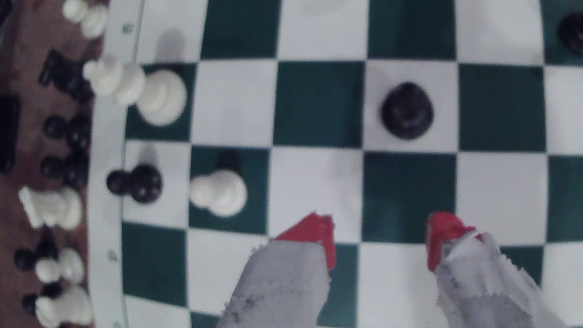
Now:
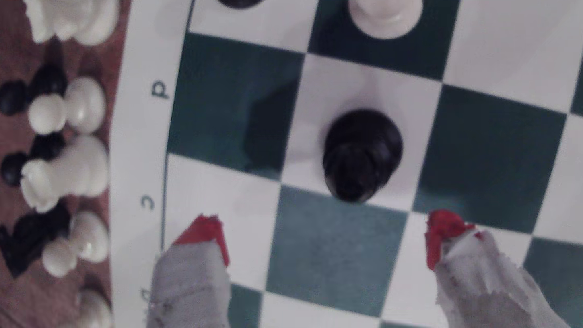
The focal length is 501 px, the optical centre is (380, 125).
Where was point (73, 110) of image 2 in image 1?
[63, 269]
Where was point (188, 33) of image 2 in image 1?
[122, 221]
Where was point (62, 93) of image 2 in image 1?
[57, 259]
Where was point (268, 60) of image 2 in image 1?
[168, 236]
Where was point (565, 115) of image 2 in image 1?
[354, 245]
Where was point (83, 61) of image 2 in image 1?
[66, 239]
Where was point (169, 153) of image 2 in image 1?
[124, 295]
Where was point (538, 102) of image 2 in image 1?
[332, 240]
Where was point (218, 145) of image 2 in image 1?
[150, 289]
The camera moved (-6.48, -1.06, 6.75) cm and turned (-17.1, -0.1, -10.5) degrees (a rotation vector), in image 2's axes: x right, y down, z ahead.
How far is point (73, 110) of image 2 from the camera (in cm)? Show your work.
Match in image 1: (63, 269)
Lens distortion: too large to triangulate
Estimated depth ≈ 12.6 cm
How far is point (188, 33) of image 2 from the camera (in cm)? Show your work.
Match in image 1: (122, 221)
Lens distortion: too large to triangulate
Estimated depth ≈ 13.2 cm
